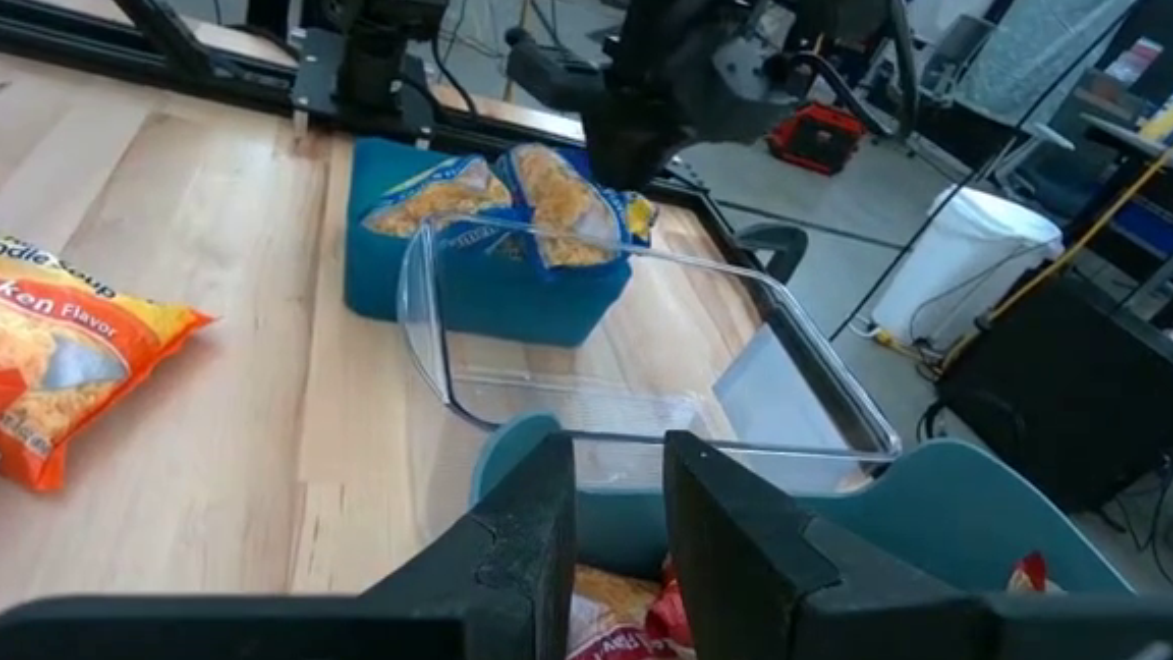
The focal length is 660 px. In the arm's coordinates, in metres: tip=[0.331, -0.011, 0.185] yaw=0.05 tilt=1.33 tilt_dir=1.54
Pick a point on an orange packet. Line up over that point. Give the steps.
Orange packet: at (23, 314)
Spot straight below the gripper: below the picture
Error right in the picture ≈ -0.203 m
Error up in the picture ≈ 0.151 m
Picture right, in the arm's axes = (cos(yaw), sin(yaw)) = (cos(0.05), sin(0.05)) = (0.999, 0.050)
Picture up, in the arm's axes = (-sin(yaw), cos(yaw)) = (-0.050, 0.999)
Move = error right * picture right + error up * picture up = -0.203 * (0.999, 0.050) + 0.151 * (-0.050, 0.999) = (-0.210, 0.141) m
New position = tip + move = (0.331, -0.011) + (-0.210, 0.141) = (0.121, 0.130) m
Length of the move = sqrt((-0.210)^2 + 0.141^2) = 0.253 m
Lined up before the move (within 0.02 m)? 0.253 >= 0.02, so no
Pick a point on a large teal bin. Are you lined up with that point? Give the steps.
Large teal bin: at (956, 514)
Spot straight below the gripper: below the picture
Error right in the picture ≈ 0.224 m
Error up in the picture ≈ 0.133 m
Picture right, in the arm's axes = (cos(yaw), sin(yaw)) = (cos(0.05), sin(0.05)) = (0.999, 0.050)
Picture up, in the arm's axes = (-sin(yaw), cos(yaw)) = (-0.050, 0.999)
Move = error right * picture right + error up * picture up = 0.224 * (0.999, 0.050) + 0.133 * (-0.050, 0.999) = (0.217, 0.144) m
New position = tip + move = (0.331, -0.011) + (0.217, 0.144) = (0.548, 0.133) m
Length of the move = sqrt(0.217^2 + 0.144^2) = 0.260 m
Lined up (within 0.02 m)? 0.260 >= 0.02, so no
